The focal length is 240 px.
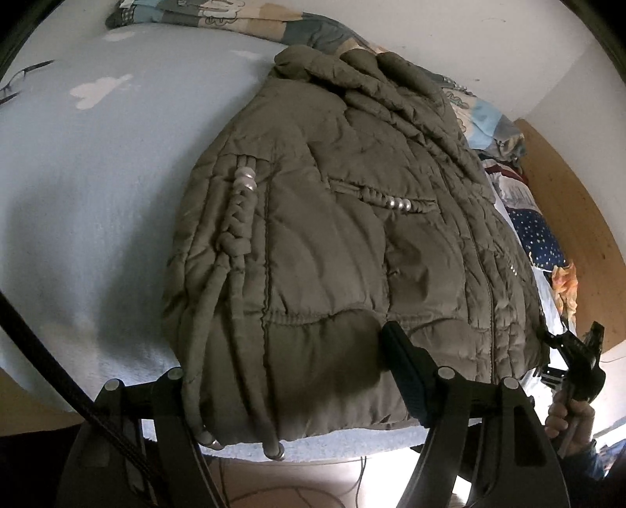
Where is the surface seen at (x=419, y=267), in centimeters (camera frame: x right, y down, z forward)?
(7.4, 0.5, 15.4)

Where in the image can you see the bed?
(98,195)

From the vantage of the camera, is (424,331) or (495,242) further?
(495,242)

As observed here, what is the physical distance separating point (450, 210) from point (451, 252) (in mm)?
75

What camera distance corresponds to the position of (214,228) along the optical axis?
3.92 inches

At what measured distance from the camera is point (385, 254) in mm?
154

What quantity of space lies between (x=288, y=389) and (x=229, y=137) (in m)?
0.14

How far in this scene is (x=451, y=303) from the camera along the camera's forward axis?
158 mm

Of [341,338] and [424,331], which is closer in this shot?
[341,338]

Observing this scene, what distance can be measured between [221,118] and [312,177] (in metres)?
0.14

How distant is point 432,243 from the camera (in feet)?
0.56

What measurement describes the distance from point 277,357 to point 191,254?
54mm

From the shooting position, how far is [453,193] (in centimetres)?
27.4

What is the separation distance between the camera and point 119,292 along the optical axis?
0.323 ft

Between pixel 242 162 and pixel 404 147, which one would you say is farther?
pixel 404 147

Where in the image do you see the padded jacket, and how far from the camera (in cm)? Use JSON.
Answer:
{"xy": [352, 218], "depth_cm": 14.5}

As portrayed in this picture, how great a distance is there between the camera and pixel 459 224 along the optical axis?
224 mm

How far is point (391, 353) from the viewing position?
3.58 inches

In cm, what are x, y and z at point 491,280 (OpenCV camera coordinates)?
(20.0, 2.2, 21.3)
